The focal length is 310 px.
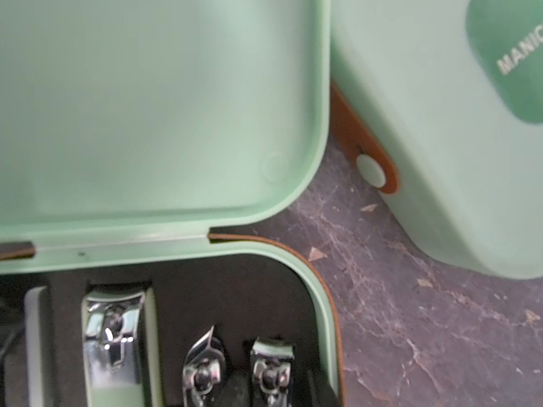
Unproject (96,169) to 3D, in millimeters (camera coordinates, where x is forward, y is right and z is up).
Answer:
(90, -49, 9)

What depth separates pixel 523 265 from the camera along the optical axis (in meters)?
0.089

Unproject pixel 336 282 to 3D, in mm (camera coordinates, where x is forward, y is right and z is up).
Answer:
(107, 23, -26)

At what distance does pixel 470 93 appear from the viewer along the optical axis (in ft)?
0.286

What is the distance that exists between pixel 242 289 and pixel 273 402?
33 millimetres

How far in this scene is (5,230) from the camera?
0.284 ft

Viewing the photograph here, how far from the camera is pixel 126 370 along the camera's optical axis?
8.8 centimetres

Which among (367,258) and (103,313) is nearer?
(103,313)

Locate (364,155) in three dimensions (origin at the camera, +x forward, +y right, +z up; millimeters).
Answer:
(100, 30, 14)

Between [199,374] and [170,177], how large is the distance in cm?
5.6

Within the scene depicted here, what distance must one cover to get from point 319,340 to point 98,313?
0.215ft

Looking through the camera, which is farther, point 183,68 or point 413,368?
point 413,368

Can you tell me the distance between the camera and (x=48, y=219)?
0.295 feet

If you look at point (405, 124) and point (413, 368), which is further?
point (413, 368)

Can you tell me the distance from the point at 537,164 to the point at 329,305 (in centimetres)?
7.2

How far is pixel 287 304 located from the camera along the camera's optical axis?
97 mm

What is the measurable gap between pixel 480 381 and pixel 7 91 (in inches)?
6.91

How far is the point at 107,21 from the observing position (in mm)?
83

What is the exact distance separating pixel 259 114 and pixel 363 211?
0.048 m

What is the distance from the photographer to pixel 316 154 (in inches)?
3.73

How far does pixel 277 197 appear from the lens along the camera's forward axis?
0.314 ft
